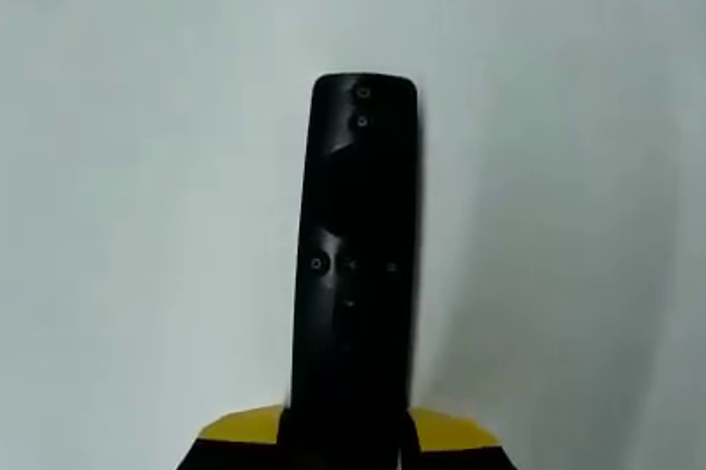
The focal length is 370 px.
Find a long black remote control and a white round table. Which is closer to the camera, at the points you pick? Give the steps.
Long black remote control: at (358, 275), depth ~ 11.0 cm
White round table: at (122, 178), depth ~ 13.9 cm
Compare the depths: 11.0 < 13.9
Closer: long black remote control
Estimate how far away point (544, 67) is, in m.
0.136
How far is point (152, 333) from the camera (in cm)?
13.0
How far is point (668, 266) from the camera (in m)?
0.122
